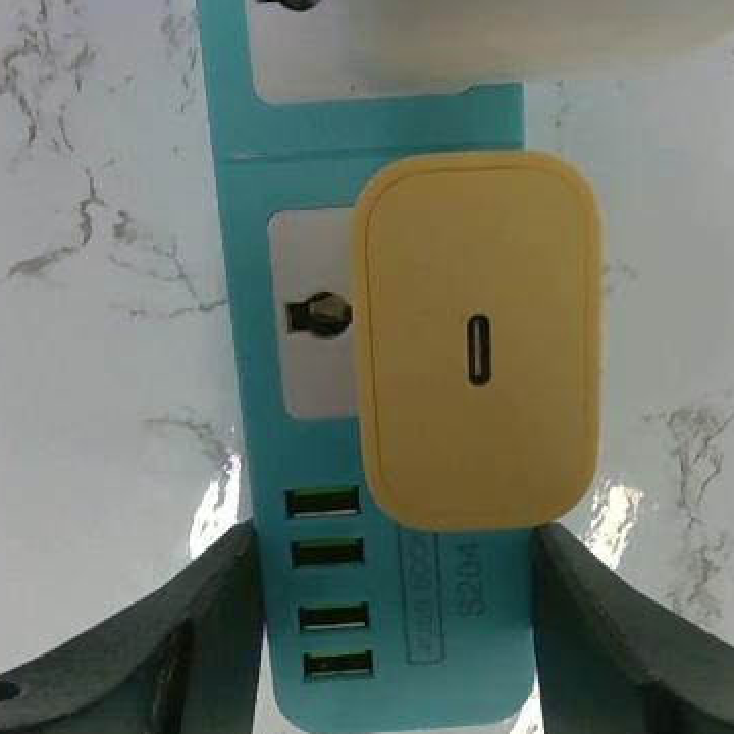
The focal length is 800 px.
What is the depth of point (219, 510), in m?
0.169
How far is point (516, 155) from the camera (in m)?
0.095
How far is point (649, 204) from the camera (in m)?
0.156
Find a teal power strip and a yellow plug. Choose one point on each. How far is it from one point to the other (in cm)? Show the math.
Teal power strip: at (400, 631), depth ≈ 13.6 cm
Yellow plug: at (476, 245), depth ≈ 9.8 cm
Difference across the image ≈ 5.7 cm
Depth difference = 13.6 - 9.8 = 3.8 cm
Straight-line distance = √(difference across the image² + depth difference²) = √(5.7² + 3.8²) = 6.9 cm
